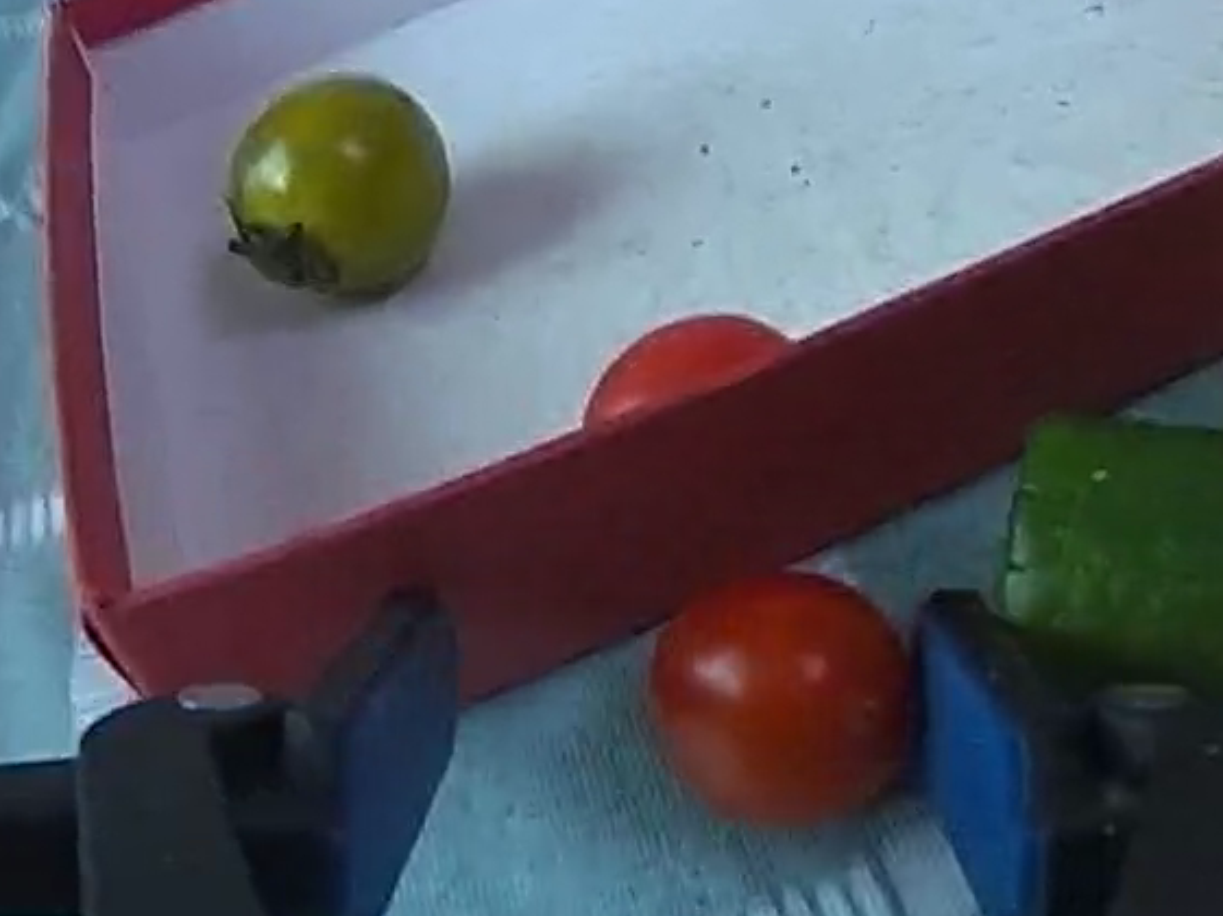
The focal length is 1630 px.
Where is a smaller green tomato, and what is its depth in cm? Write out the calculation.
Position in the image: (345, 164)
Opposite edges: (227, 187), (450, 187)
Size in the image = 450 - 227 = 223 px
True size ≈ 3.4 cm
Distance = focal length × true size / size in the image = 1630 × 3.4 / 223 = 24.9 cm
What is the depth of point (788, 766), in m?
0.139
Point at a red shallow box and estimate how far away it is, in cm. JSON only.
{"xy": [903, 16], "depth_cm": 28.3}
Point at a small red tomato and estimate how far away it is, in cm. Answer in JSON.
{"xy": [781, 677], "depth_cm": 13.8}
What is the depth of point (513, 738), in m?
0.175
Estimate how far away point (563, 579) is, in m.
0.172
